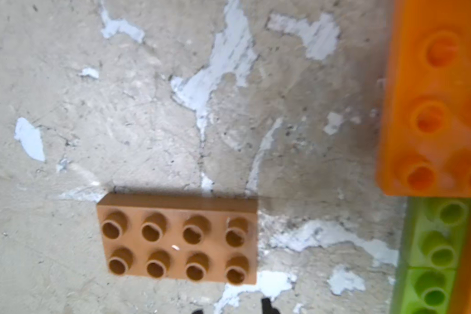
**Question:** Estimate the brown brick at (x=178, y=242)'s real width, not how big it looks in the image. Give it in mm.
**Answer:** 33 millimeters

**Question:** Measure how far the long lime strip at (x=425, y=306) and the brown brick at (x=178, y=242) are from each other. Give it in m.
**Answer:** 0.095 meters

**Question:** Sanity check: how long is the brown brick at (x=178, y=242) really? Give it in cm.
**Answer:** 6.2 centimeters

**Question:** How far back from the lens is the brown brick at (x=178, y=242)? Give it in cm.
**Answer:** 12.1 centimeters

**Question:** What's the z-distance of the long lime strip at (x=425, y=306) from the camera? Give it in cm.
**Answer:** 11.2 centimeters

